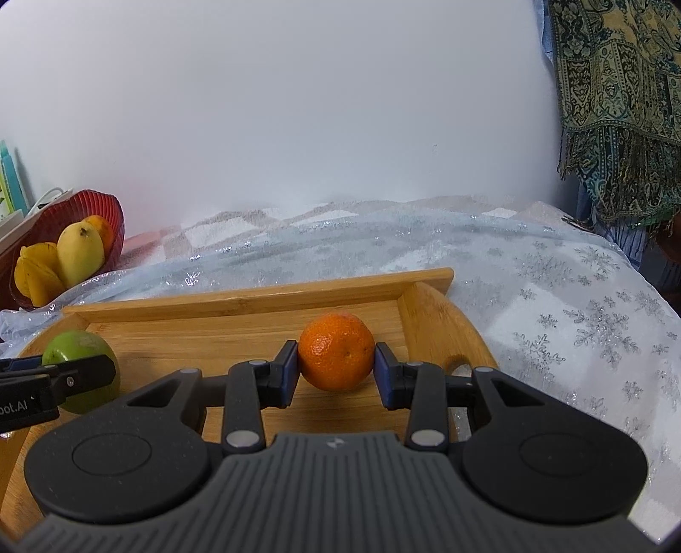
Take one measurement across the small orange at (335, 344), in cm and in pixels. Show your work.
Physical size ≈ 3.5 cm
Endpoints: (334, 390), (337, 312)
Size in the image = √((337 - 334)² + (390 - 312)²) = 78 px
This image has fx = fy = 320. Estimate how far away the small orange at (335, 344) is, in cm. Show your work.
Depth = focal length · physical size / size in the image = 320 · 3.5 / 78 = 14.4 cm
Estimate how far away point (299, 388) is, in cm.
17.2
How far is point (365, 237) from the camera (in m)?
0.341
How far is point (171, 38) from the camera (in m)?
0.352
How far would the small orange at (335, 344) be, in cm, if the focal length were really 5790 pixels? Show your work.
Depth = focal length · physical size / size in the image = 5790 · 3.5 / 78 = 259.8 cm
